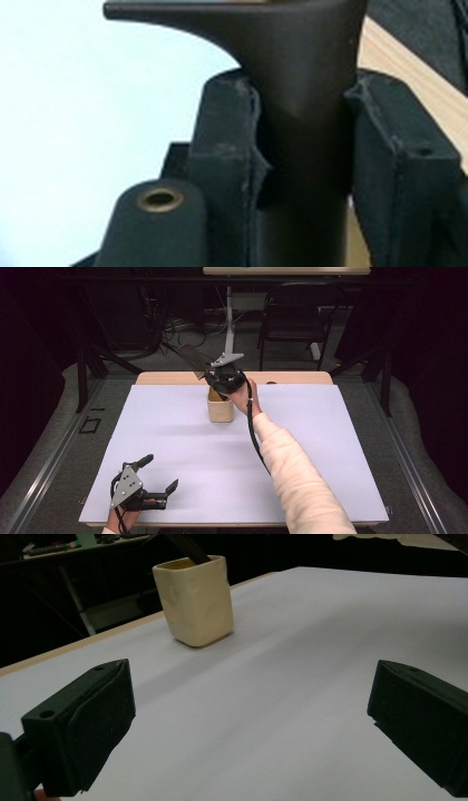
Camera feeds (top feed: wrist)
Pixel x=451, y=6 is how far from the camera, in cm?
142.4 cm
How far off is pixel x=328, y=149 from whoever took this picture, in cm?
9.8 cm
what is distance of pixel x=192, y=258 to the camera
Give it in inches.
2.4 in
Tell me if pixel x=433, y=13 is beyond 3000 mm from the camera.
no
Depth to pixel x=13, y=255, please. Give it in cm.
25.6 cm
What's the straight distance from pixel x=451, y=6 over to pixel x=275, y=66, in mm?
1488 mm
